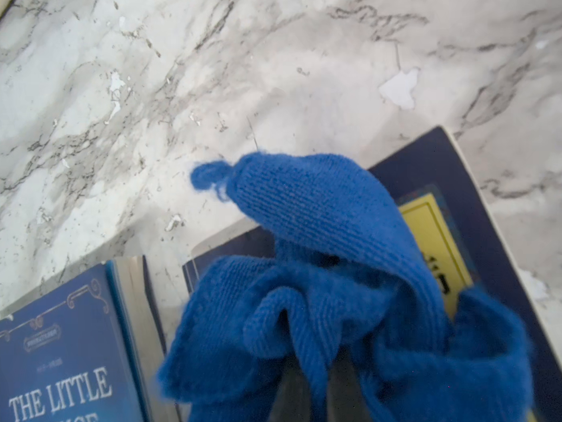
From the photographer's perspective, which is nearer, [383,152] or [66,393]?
[383,152]

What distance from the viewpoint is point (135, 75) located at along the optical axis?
0.17 m

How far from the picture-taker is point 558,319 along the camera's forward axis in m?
0.08

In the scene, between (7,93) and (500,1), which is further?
(7,93)

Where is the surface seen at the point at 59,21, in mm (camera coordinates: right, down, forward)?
(-151, -121, 197)

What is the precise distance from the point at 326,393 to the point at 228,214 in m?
0.09

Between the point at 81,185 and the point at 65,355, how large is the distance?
9.0cm

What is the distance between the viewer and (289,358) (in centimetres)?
8.2

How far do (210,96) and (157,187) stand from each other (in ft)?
0.18

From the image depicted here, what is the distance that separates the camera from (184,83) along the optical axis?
0.15 metres

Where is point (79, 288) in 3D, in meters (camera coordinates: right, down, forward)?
(-0.100, 0.036, 0.149)

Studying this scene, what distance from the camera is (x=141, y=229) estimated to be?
6.34 inches

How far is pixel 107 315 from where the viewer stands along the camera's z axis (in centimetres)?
13.9

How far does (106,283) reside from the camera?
5.43 inches

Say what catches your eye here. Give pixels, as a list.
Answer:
- yellow title label (431, 233)
- bunched blue cloth (319, 217)

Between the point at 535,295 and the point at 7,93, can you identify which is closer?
the point at 535,295

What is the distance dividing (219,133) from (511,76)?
0.12 m

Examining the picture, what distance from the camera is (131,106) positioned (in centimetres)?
16.6
